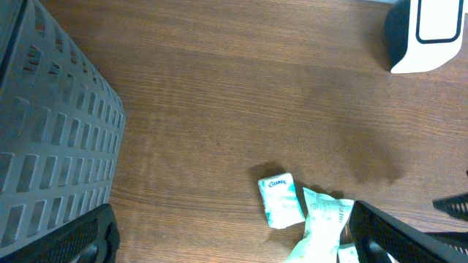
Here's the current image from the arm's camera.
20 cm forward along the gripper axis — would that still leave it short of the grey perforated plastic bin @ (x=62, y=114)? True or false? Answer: false
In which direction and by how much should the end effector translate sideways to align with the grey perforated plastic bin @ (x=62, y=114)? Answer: Centering the tool tip on the grey perforated plastic bin @ (x=62, y=114) calls for a sideways translation of 15.6 cm to the left.
